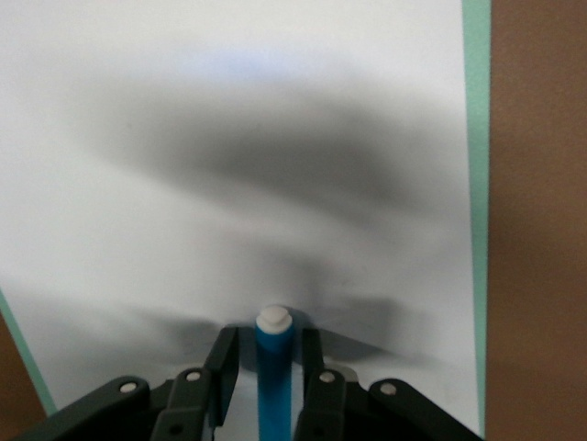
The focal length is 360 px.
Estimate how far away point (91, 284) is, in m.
0.159
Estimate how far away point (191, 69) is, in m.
0.128
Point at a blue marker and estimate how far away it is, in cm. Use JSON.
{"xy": [274, 368], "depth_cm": 15.0}
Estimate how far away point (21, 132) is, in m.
0.140
